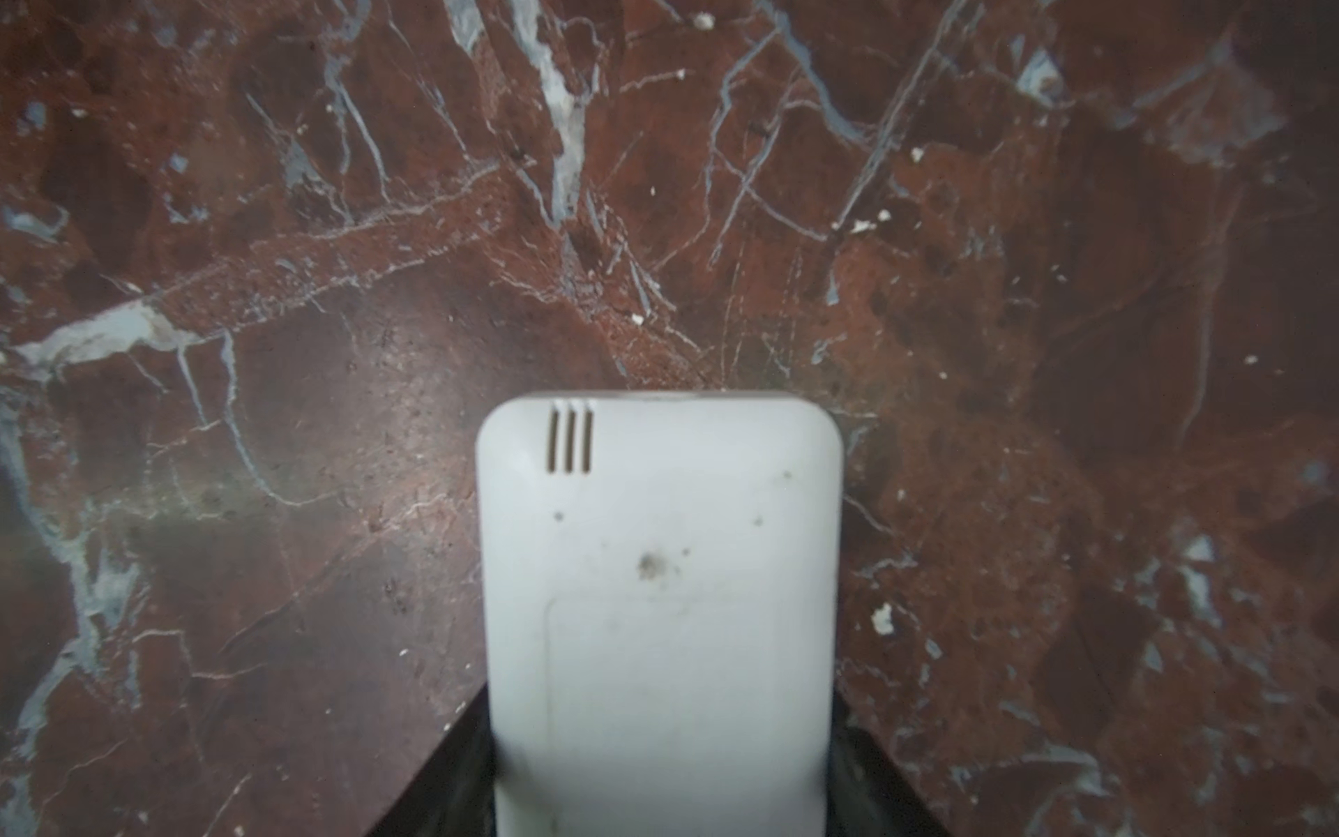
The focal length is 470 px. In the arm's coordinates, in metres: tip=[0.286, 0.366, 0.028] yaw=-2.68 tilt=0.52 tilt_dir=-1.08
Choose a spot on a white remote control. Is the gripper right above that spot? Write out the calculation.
White remote control: at (660, 552)
Spot straight below the gripper: (646, 691)
Error right in the picture ≈ 0.002 m
Error up in the picture ≈ 0.031 m
Picture right, in the arm's axes = (cos(yaw), sin(yaw)) = (cos(-2.68), sin(-2.68)) = (-0.895, -0.445)
Picture up, in the arm's axes = (-sin(yaw), cos(yaw)) = (0.445, -0.895)
Move = error right × picture right + error up × picture up = 0.002 × (-0.895, -0.445) + 0.031 × (0.445, -0.895) = (0.012, -0.029) m
New position = tip + move = (0.286, 0.366) + (0.012, -0.029) = (0.298, 0.337) m
Distance to move = √(0.012² + (-0.029)²) = 0.031 m
Lined up (within 0.02 m)? 0.031 ≥ 0.02, so no
